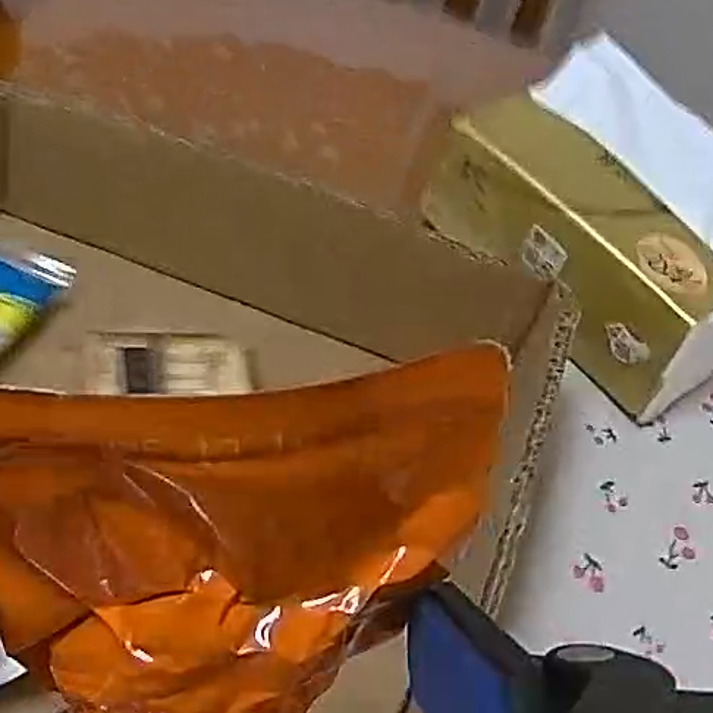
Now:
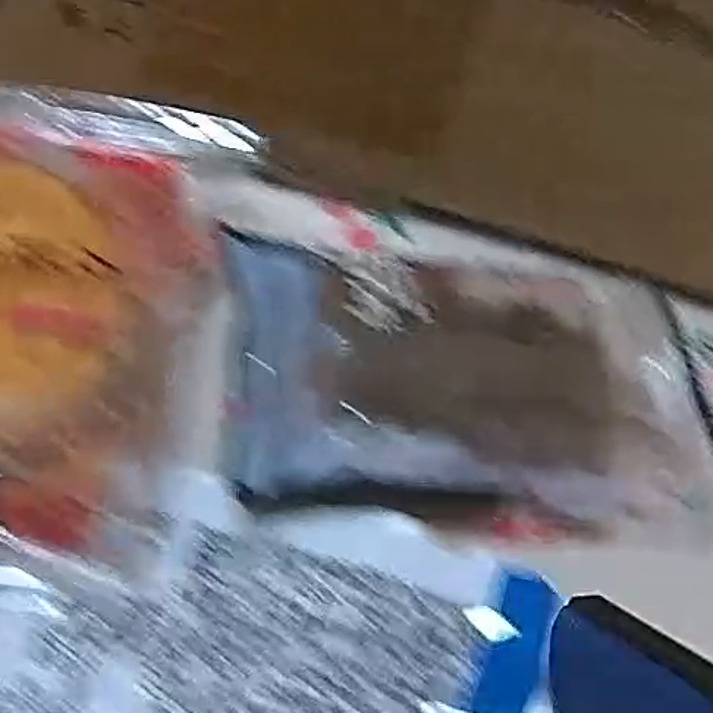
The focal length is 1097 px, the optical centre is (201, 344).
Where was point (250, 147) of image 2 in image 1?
out of view
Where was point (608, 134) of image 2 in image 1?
out of view
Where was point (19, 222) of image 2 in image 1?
out of view
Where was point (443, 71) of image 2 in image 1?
out of view
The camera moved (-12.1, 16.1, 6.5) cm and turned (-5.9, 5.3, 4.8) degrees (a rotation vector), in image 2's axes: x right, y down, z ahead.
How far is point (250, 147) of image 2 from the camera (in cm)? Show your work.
Same point in image 1: out of view, so can't triangulate
Depth by eye: about 20.1 cm
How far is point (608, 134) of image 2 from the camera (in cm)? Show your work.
Same point in image 1: out of view, so can't triangulate
Depth by eye: about 17.8 cm
